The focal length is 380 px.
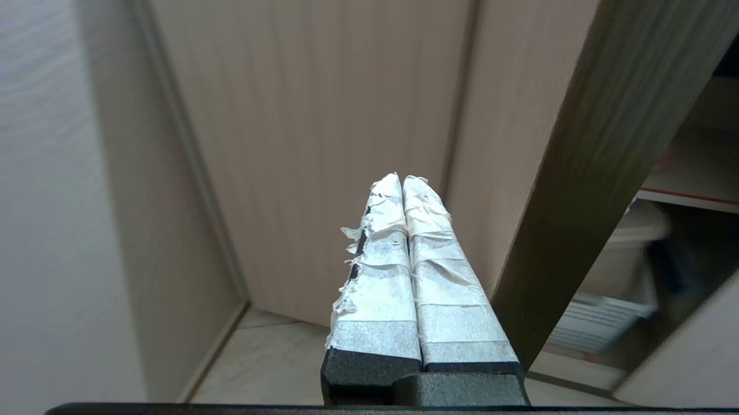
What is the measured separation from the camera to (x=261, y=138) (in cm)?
55.0

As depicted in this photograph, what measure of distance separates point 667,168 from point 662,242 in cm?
25.2

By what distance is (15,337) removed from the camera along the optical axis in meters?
0.43

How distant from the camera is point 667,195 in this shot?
58.7cm

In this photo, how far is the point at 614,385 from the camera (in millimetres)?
785

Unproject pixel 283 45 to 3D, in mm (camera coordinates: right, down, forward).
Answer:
(-107, -200, 447)

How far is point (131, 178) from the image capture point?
0.54m

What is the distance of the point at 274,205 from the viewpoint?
0.65m

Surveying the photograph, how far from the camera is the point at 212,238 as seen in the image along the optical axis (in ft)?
2.54

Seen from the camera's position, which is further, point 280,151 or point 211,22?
point 280,151

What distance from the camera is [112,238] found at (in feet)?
1.73

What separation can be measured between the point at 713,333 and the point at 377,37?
2.275 ft

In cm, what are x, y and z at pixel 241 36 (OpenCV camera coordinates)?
(-15.9, -21.4, 45.2)

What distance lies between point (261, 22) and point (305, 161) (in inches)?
7.66

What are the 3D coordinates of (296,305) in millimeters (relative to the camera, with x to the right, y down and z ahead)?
(-175, 219, 868)

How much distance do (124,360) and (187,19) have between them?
53.4 cm

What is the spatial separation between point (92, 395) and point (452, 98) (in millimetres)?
672

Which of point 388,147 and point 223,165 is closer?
point 388,147

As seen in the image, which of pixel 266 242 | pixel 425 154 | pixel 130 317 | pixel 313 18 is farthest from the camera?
pixel 266 242

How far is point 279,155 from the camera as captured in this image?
56.4 cm

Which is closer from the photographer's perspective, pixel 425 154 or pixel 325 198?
pixel 425 154

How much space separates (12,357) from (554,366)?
910 millimetres

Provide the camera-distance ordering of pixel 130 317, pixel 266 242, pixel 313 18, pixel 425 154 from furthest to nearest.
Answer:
pixel 266 242
pixel 130 317
pixel 425 154
pixel 313 18
